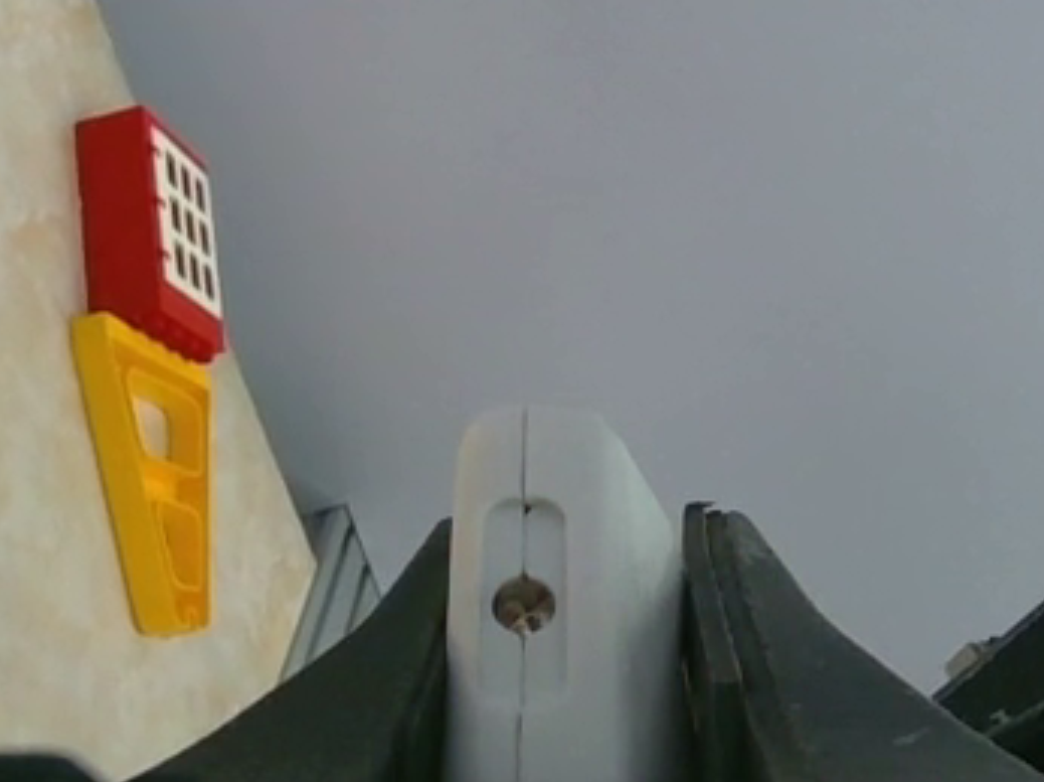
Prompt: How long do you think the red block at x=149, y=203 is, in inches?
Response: 4

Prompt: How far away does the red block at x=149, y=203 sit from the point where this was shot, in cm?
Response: 55

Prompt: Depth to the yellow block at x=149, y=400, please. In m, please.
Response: 0.57

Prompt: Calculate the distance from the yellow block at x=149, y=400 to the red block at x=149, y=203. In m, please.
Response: 0.08

